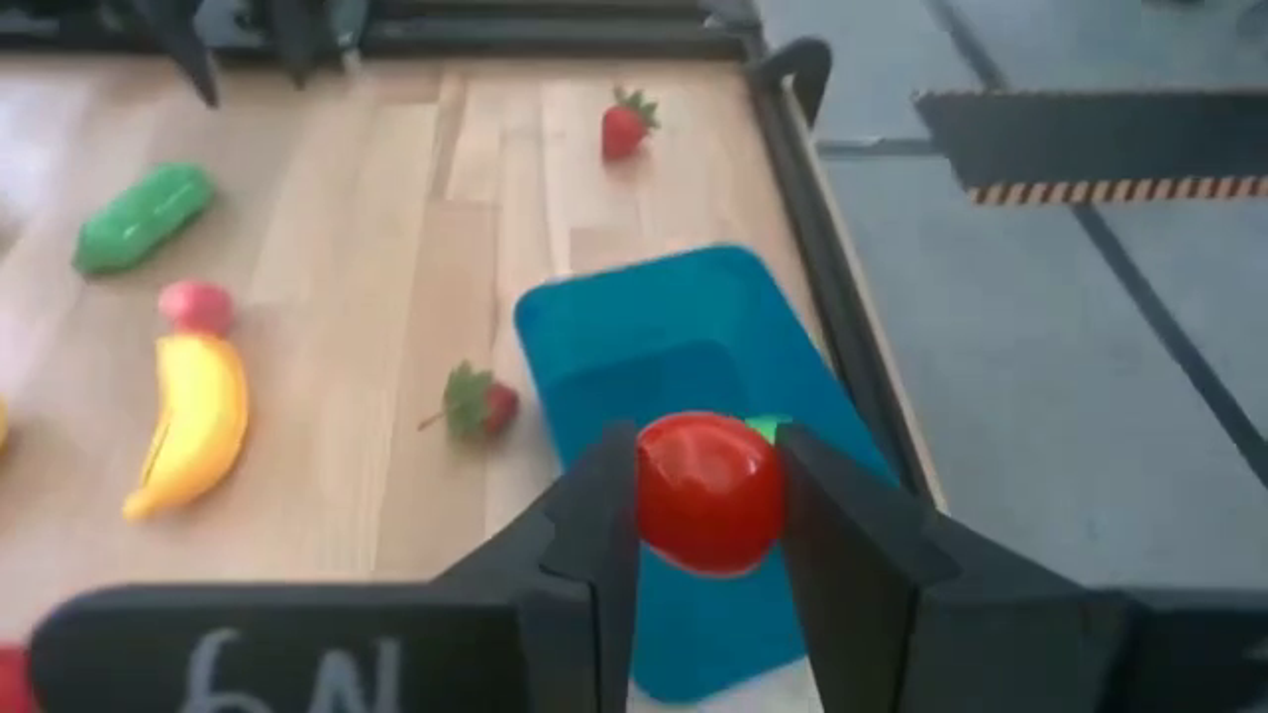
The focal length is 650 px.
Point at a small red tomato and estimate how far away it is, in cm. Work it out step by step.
Pixel: (710, 478)
Edges: (711, 414), (711, 575)
Apparent size = 575 - 414 = 161 px
Real size ≈ 2.4 cm
Distance = focal length * real size / apparent size = 650 * 2.4 / 161 = 9.7 cm
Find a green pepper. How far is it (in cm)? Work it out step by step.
Pixel: (165, 201)
Edges: (78, 268), (203, 171)
Apparent size = sqrt((203 - 78)^2 + (268 - 171)^2) = 158 px
Real size ≈ 8.8 cm
Distance = focal length * real size / apparent size = 650 * 8.8 / 158 = 36.2 cm
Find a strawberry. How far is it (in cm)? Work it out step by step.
Pixel: (631, 121)
Edges: (626, 156), (634, 91)
Apparent size = sqrt((634 - 626)^2 + (156 - 91)^2) = 65 px
Real size ≈ 4.4 cm
Distance = focal length * real size / apparent size = 650 * 4.4 / 65 = 44.0 cm
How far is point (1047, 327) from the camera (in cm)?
149.3
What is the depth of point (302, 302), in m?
0.369
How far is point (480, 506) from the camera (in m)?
0.311
